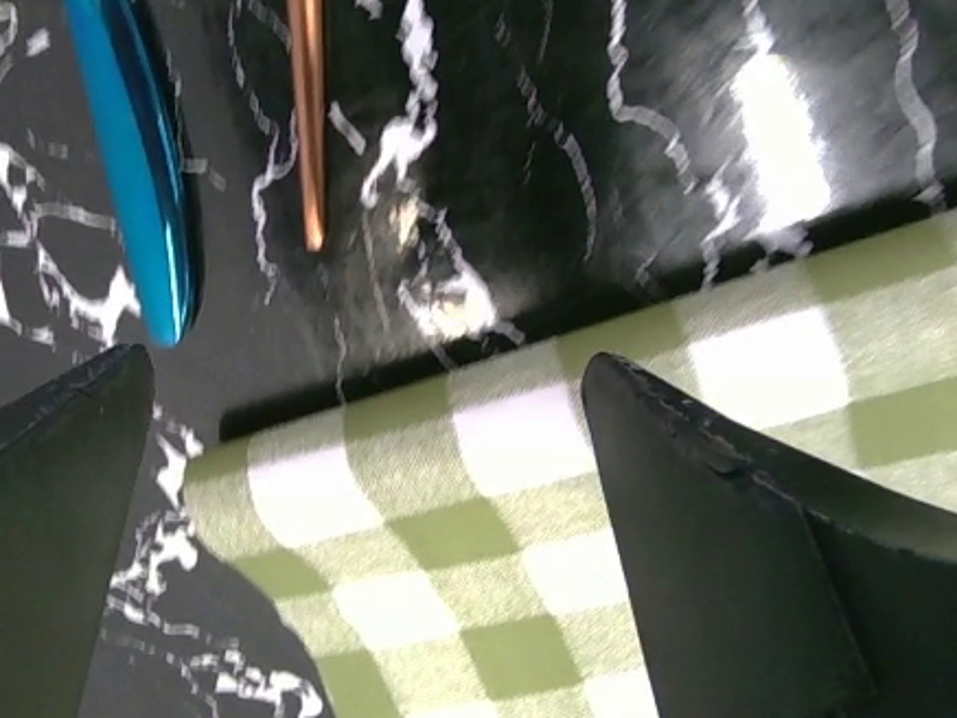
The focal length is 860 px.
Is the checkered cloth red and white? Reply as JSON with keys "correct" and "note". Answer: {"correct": false, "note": "The checkered cloth is green and white."}
Tool tip moves 10 centimeters along its heading. Still short of the shiny blue metal utensil handle at (123, 60) afterwards? Reply YES or NO. Answer: NO.
What lateral correction lines the TCP up with the shiny blue metal utensil handle at (123, 60), in centimetres? Answer: 5.5 centimeters to the left.
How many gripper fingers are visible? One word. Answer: Two
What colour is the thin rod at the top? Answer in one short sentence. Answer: The thin rod is copper-coloured.
